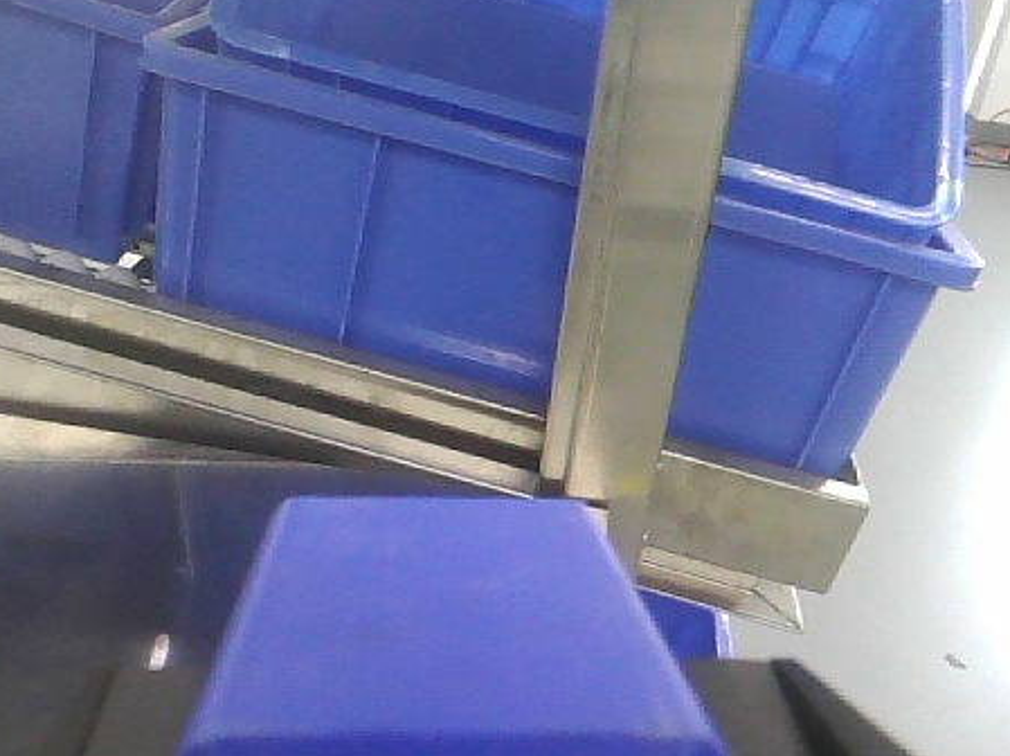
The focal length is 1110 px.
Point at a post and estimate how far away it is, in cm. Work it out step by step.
Position in the image: (646, 228)
Opposite edges: (576, 225), (704, 251)
Size in pixels = √((704 - 576)² + (251 - 225)²) = 131 px
Physical size ≈ 6.2 cm
Distance from the camera = focal length × physical size / size in pixels = 1110 × 6.2 / 131 = 52.5 cm
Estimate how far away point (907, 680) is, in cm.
149.2
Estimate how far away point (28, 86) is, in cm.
67.3
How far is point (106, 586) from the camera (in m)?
0.507
